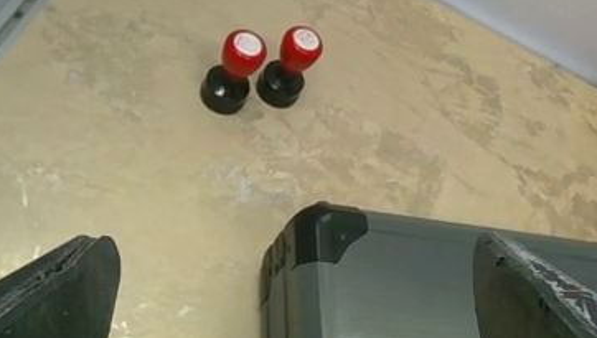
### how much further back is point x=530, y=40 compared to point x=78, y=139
~26.7 centimetres

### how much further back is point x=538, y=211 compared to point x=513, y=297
~58.2 centimetres

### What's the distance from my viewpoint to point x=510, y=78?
~79.0 centimetres

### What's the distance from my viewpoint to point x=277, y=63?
~63.5 centimetres

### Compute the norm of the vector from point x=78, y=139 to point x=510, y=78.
~47.8 centimetres

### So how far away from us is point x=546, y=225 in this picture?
~69.6 centimetres

